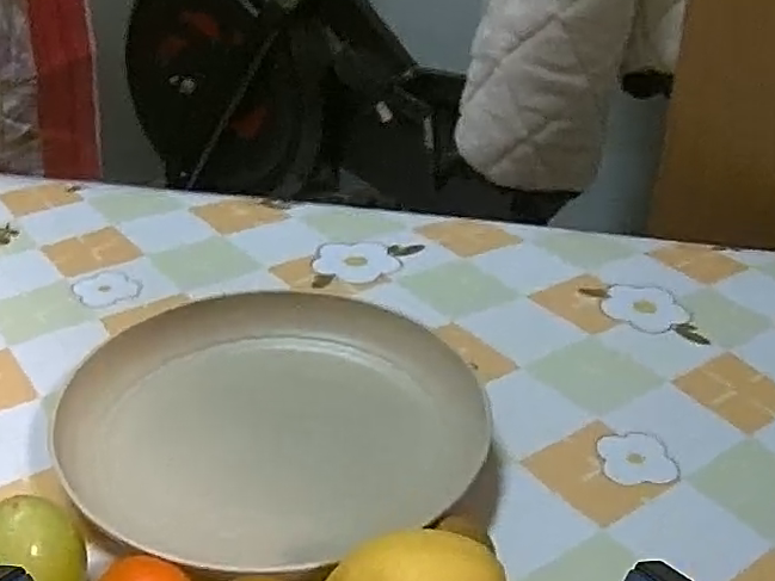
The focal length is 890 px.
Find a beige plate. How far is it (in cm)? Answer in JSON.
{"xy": [247, 431], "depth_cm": 41.7}
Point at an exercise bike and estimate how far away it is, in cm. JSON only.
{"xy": [266, 75], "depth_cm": 136.6}
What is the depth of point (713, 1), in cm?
62.6
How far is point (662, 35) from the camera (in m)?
0.83
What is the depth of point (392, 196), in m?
1.35
